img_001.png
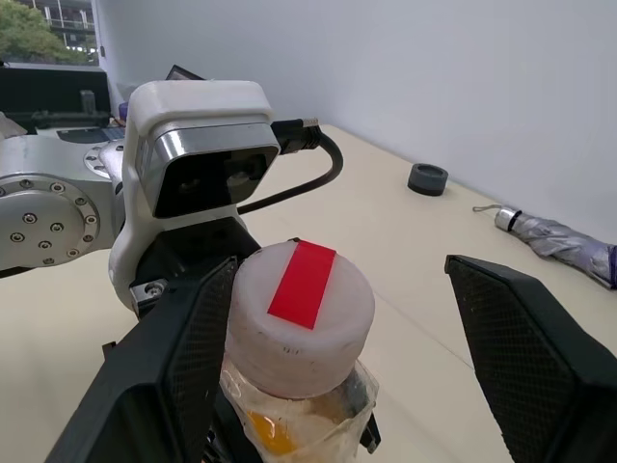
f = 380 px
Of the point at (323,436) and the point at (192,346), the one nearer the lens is the point at (192,346).
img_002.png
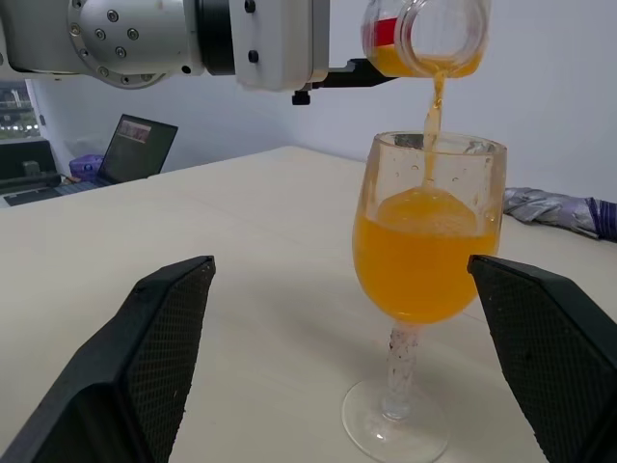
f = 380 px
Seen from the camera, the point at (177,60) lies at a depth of 22.0cm.
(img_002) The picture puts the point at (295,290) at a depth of 36.5cm.
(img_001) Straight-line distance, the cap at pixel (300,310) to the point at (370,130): 81.2cm.
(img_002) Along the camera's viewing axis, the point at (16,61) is 21.1cm out.
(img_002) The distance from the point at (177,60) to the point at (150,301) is 19.2cm.
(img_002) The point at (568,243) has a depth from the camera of 47.8cm.
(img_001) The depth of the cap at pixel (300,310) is 10.1cm.
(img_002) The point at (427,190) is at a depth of 16.2cm.
